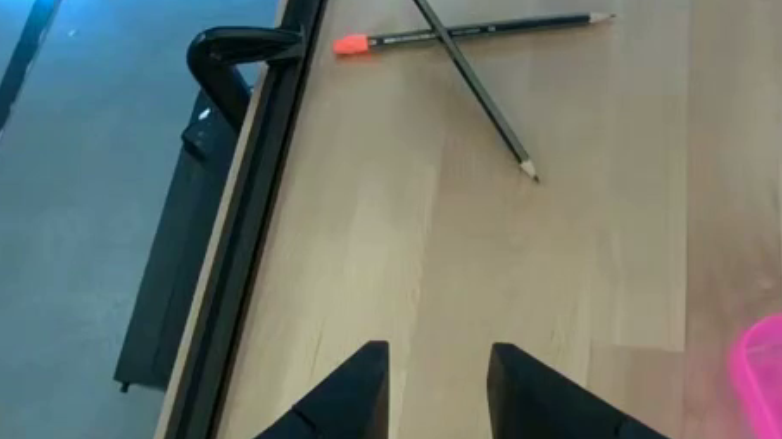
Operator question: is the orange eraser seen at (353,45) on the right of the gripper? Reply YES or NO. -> NO.
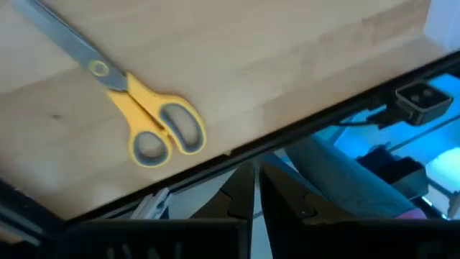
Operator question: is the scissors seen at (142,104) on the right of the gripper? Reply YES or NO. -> NO.
